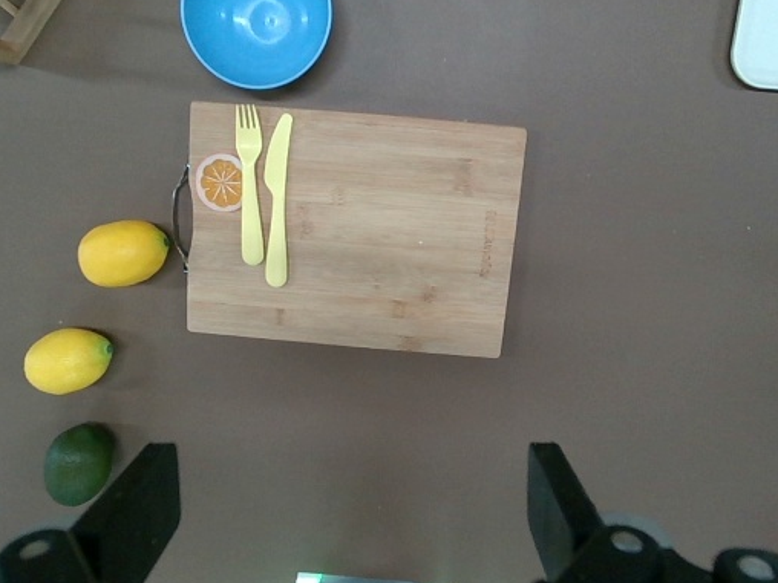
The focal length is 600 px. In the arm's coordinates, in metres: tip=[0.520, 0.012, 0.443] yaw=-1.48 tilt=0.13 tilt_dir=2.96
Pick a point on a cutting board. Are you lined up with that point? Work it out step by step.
Cutting board: pixel (403, 205)
Where the gripper would land: (397, 199)
Error right in the image ~ 0.005 m
Error up in the image ~ -0.007 m
Image right, in the arm's axes = (cos(yaw), sin(yaw)) = (cos(-1.48), sin(-1.48)) = (0.091, -0.996)
Image up, in the arm's axes = (-sin(yaw), cos(yaw)) = (0.996, 0.091)
Move = error right * image right + error up * image up = 0.005 * (0.091, -0.996) + (-0.007) * (0.996, 0.091) = (-0.007, -0.006) m
New position = tip + move = (0.520, 0.012) + (-0.007, -0.006) = (0.513, 0.006) m
Distance to move = sqrt((-0.007)**2 + (-0.006)**2) = 0.009 m
Lined up (within 0.02 m)? 0.009 < 0.02, so yes
